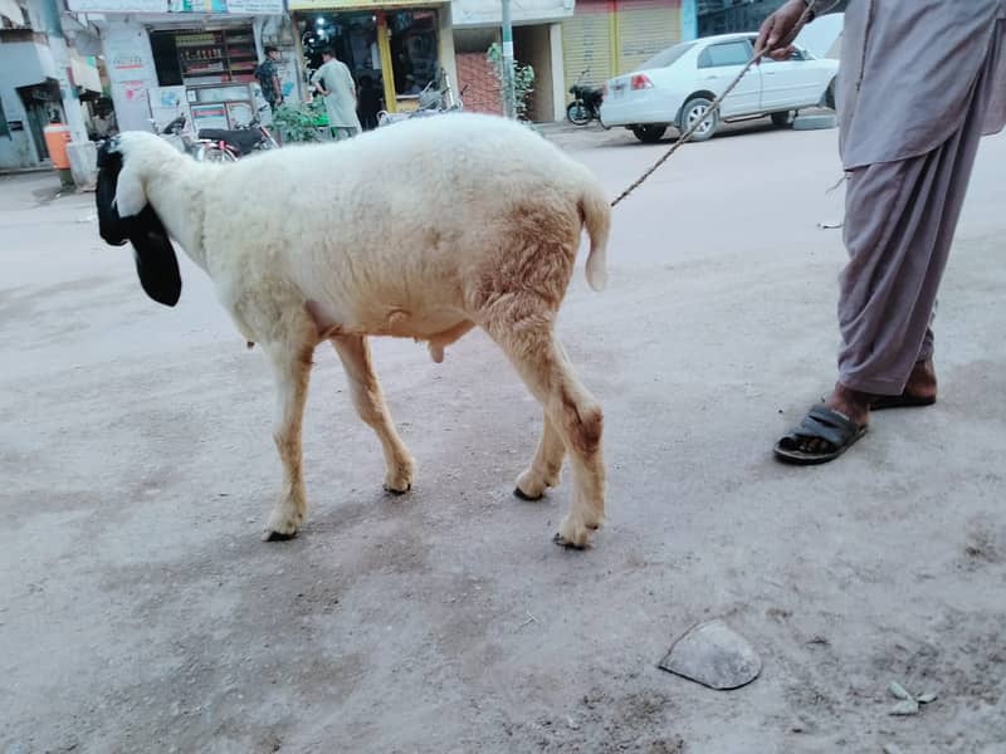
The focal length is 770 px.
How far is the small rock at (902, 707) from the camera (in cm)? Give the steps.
Edges: (888, 710), (919, 705)
True size ~ 6.9 cm
Size in pixels = sqrt((919 - 888)**2 + (710 - 705)**2) = 31 px
Distance from the camera = focal length * true size / size in pixels = 770 * 6.9 / 31 = 171.4 cm
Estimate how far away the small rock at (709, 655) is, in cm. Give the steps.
Edges: (658, 663), (761, 663)
True size ~ 26.1 cm
Size in pixels = 761 - 658 = 103 px
Distance from the camera = focal length * true size / size in pixels = 770 * 26.1 / 103 = 195.1 cm
